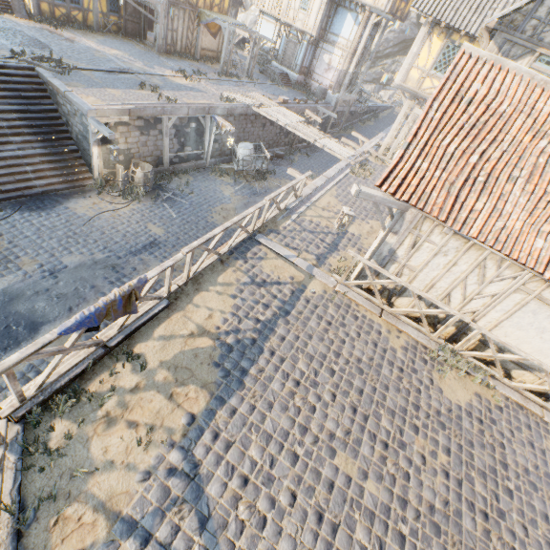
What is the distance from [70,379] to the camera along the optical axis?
4.89 meters

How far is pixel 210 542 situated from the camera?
4.19 metres

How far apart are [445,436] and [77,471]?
22.0 feet

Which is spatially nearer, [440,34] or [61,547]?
[61,547]

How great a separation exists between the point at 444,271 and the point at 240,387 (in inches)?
223

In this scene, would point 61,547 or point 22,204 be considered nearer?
point 61,547

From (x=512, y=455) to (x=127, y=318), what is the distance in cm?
850

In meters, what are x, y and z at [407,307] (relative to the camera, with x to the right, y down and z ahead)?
(3.74, 0.92, 8.68)

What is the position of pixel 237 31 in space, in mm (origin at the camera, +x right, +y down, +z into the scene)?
(-2519, -16350, 20024)

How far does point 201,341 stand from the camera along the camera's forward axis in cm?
626

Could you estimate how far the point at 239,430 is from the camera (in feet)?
17.4

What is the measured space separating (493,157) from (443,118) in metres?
1.47

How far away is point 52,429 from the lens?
14.5ft

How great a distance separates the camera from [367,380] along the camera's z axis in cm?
689

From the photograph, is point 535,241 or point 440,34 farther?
point 440,34

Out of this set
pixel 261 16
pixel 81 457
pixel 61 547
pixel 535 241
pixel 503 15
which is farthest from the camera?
pixel 261 16

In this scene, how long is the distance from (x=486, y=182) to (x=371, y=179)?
32.1 feet

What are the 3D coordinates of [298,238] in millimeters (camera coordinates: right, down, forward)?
(773, -1224, 10044)

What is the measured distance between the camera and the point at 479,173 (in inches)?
279

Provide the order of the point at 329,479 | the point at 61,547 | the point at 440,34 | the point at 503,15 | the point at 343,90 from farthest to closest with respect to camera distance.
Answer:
the point at 343,90, the point at 440,34, the point at 503,15, the point at 329,479, the point at 61,547

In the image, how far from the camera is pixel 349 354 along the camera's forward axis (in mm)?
7244

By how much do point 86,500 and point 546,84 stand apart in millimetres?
12065

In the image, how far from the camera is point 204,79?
19.8m
